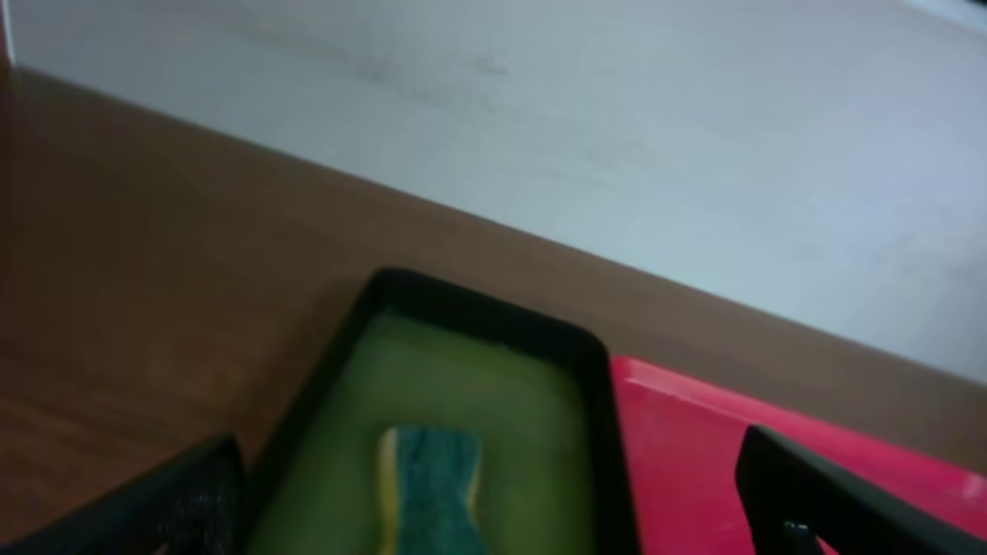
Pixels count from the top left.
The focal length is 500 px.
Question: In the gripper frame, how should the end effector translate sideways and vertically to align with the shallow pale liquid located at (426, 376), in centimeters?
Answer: The alignment correction needed for the shallow pale liquid located at (426, 376) in the end effector's frame is 4.9 cm left and 14.6 cm down.

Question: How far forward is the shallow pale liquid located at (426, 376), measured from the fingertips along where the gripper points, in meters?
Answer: It's 0.216 m.

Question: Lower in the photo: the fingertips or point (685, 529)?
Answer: In the photo, point (685, 529) appears lower than the fingertips.

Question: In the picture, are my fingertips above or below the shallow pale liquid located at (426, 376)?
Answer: The fingertips appear below the shallow pale liquid located at (426, 376) in the picture.

